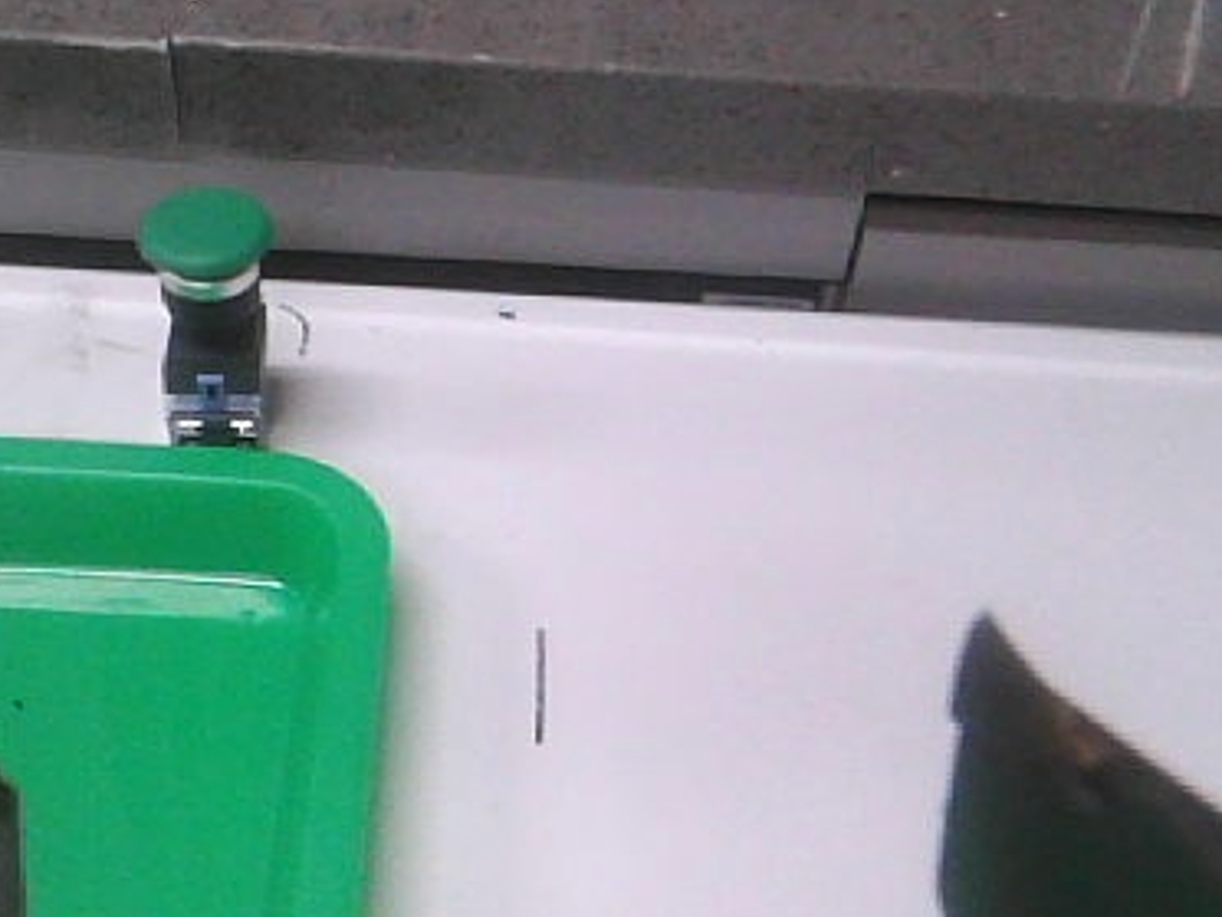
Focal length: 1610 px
Which side of the green button at pixel [202, 235] would you tap to send it toward the middle of the picture, right or left?
A) left
B) right
A) left
To slide the green button at pixel [202, 235] away from the centre of the photo, which side of it should I push, left or right?
A) right
B) left
A) right
